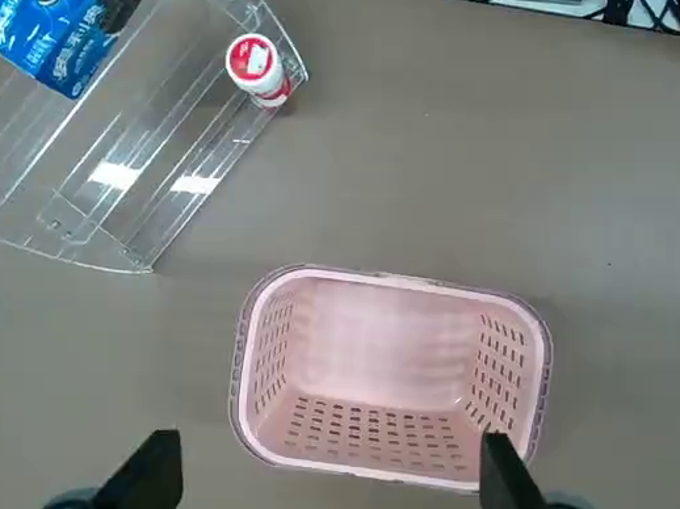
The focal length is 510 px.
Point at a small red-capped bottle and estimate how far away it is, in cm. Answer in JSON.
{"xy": [255, 70], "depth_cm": 52.0}
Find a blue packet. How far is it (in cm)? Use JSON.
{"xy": [63, 25], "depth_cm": 38.0}
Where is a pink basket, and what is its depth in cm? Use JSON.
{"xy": [393, 374], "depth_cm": 65.7}
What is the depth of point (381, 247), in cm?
65.3
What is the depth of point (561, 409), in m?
0.669
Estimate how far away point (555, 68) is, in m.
0.640
